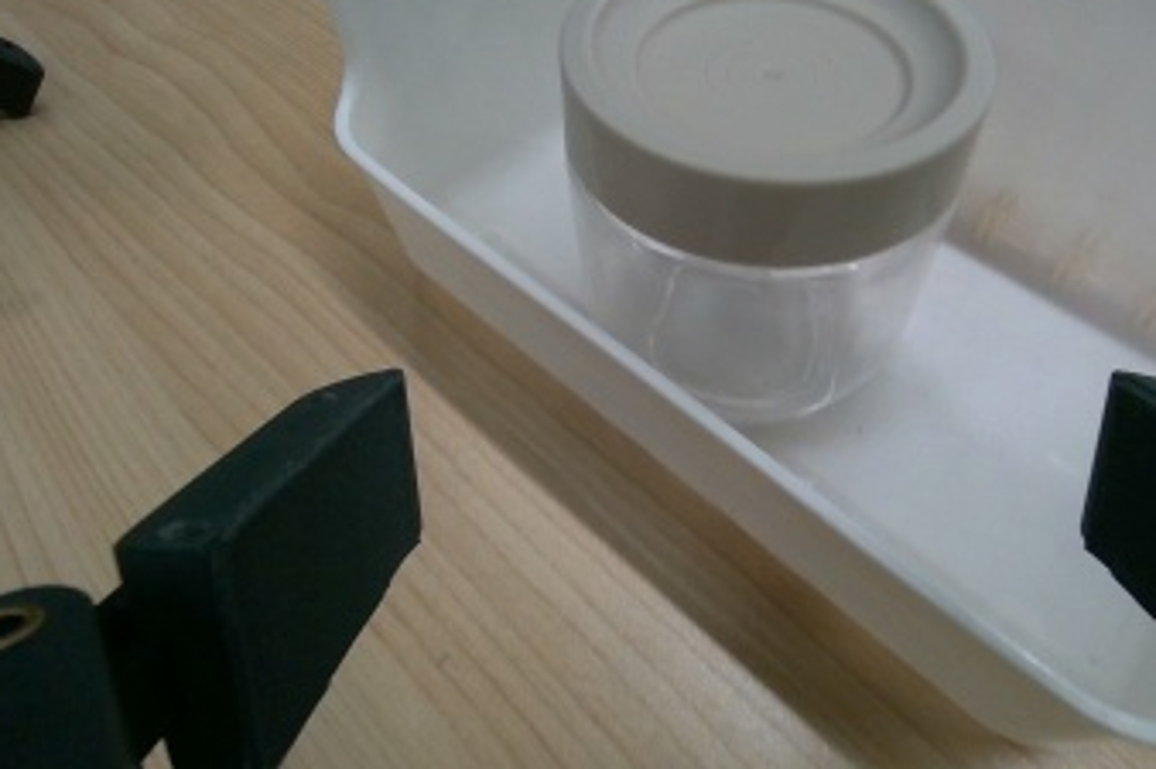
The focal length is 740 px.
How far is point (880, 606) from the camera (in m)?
0.14
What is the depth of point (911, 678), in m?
0.16
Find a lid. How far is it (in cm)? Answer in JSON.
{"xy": [781, 73], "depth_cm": 13.8}
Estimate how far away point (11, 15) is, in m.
0.30
